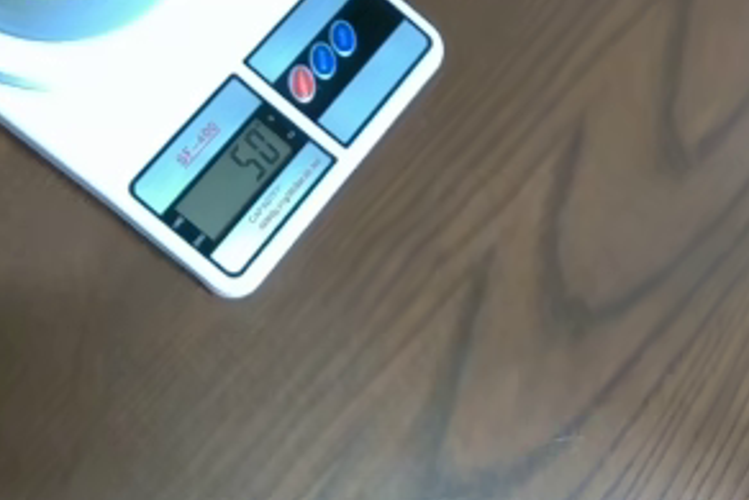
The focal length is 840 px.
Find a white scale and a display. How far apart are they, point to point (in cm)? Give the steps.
White scale: pixel (155, 106), depth ≈ 33.0 cm
Display: pixel (247, 165), depth ≈ 33.4 cm
Offset across the image ≈ 4.3 cm
Depth offset = 33.4 - 33.0 = 0.4 cm
Straight-line distance = √(offset across the image² + depth offset²) = √(4.3² + 0.4²) = 4.3 cm
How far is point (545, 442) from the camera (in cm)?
33.6
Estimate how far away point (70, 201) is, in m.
0.340
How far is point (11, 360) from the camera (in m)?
0.319
